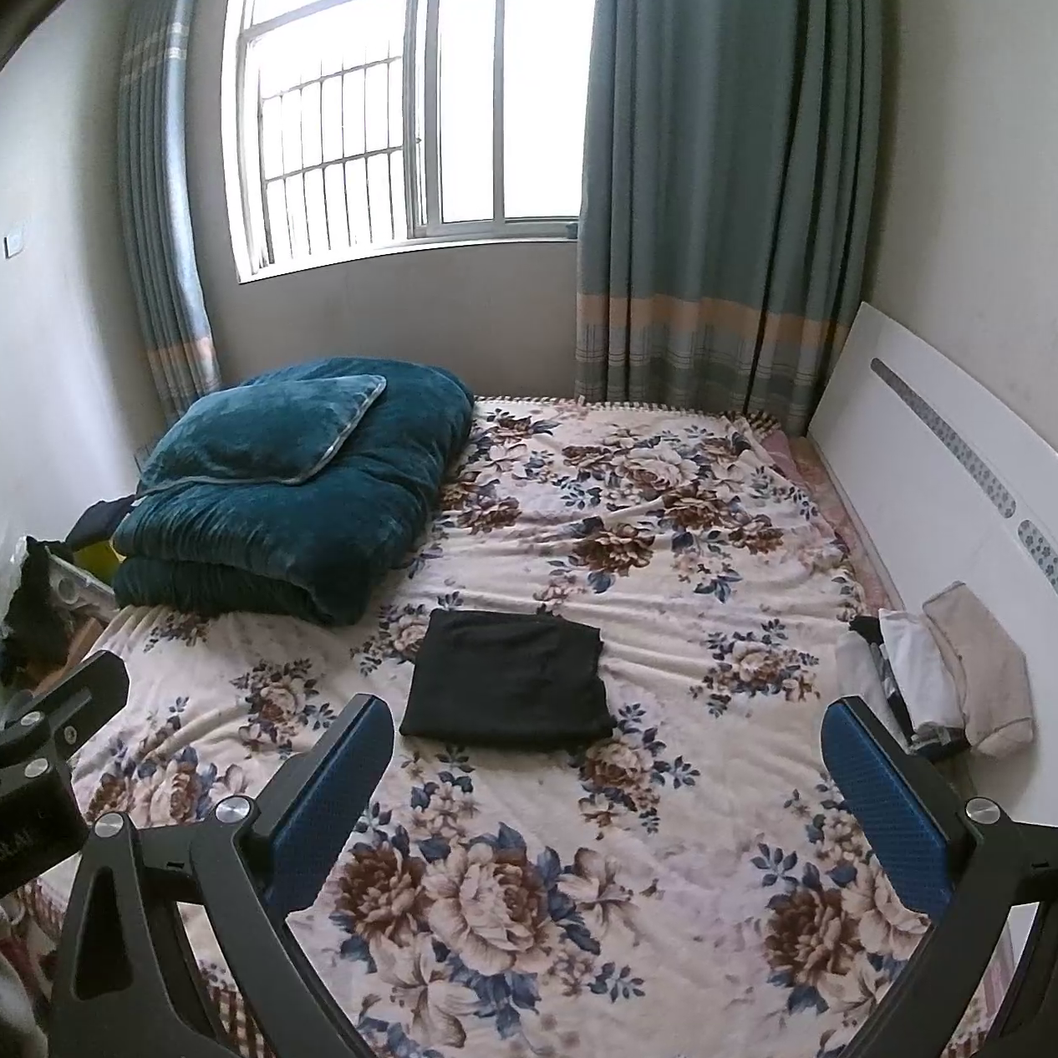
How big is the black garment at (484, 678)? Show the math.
Physical size ≈ 30.3 cm
Endpoints: (414, 674), (604, 686)
Apparent size = √((604 - 414)² + (686 - 674)²) = 190 px
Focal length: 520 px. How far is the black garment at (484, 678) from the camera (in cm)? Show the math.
Depth = focal length · physical size / apparent size = 520 · 30.3 / 190 = 82.9 cm
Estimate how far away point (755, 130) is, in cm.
104.6
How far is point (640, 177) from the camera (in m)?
1.156
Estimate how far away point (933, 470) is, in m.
0.935
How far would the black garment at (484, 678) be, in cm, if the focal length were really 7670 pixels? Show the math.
Depth = focal length · physical size / apparent size = 7670 · 30.3 / 190 = 1223.2 cm
